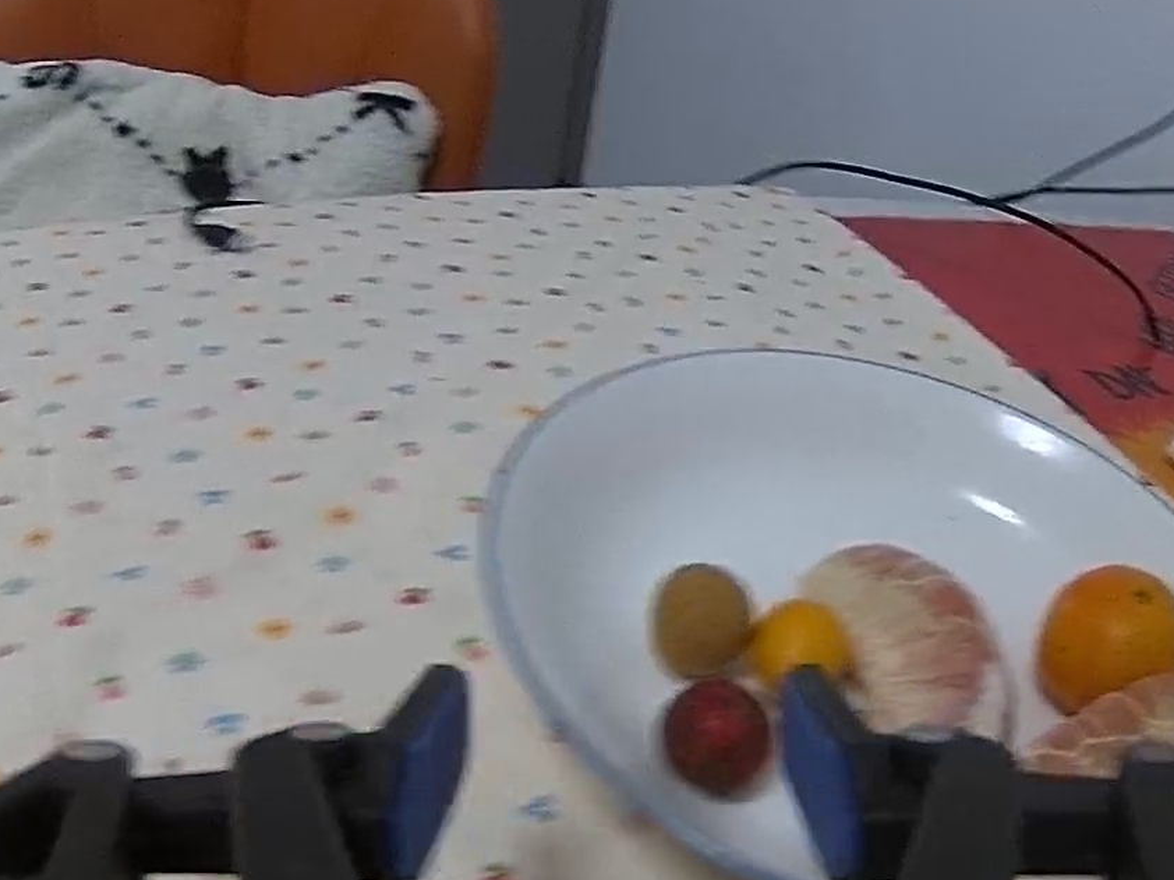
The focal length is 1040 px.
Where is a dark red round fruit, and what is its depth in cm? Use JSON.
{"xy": [714, 721], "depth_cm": 20.6}
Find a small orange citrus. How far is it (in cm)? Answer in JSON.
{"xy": [1117, 628], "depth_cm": 23.2}
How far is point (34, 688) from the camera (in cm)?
20.9
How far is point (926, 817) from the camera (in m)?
0.085
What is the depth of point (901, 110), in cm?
113.8
